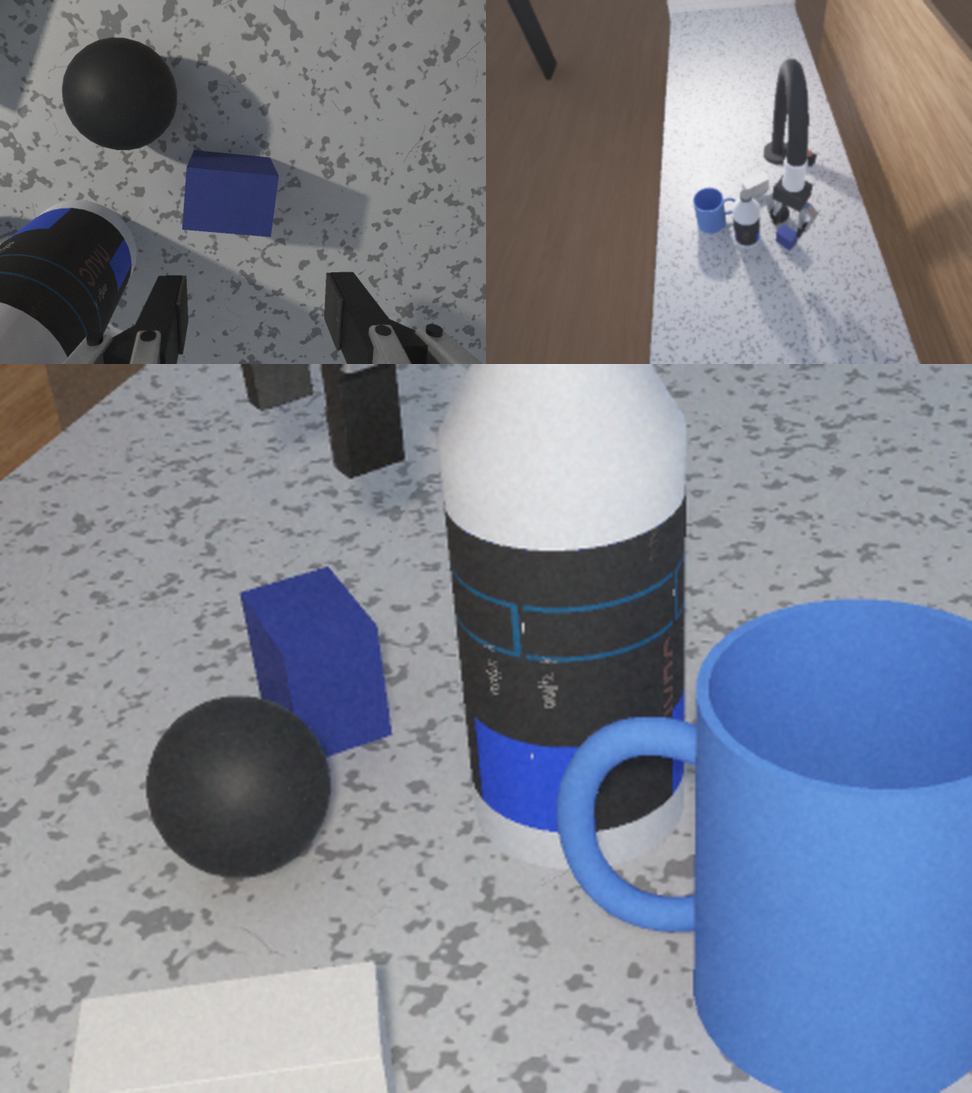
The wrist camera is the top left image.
What's nearer the camera in this picture, the bottle at pixel (62, 280) or the spot at (343, 155)?
Options: the spot at (343, 155) | the bottle at pixel (62, 280)
Answer:
the bottle at pixel (62, 280)
Give an estimate of the distance between the ball at pixel (119, 93) and the block at pixel (230, 193).
Options: 7 cm | 15 cm
Answer:
7 cm
Which is nearer in depth, the spot at (378, 252) or the block at pixel (230, 193)?
Options: the spot at (378, 252) | the block at pixel (230, 193)
Answer:
the block at pixel (230, 193)
Looking at this photo, what's the depth of the ball at pixel (119, 93)?
Options: 19 cm | 84 cm | 40 cm
Answer:
19 cm
Please tell me the depth of the spot at (267, 209) as seen from the camera.
Options: 14 cm | 9 cm | 21 cm | 34 cm
Answer:
21 cm
Depth of the spot at (172, 81) from the viewer?
Options: 15 cm | 10 cm | 21 cm
Answer:
21 cm
Roughly how far is the bottle at pixel (62, 280) from the spot at (386, 147) in the actual scene?
Options: 10 cm | 36 cm | 19 cm
Answer:
19 cm
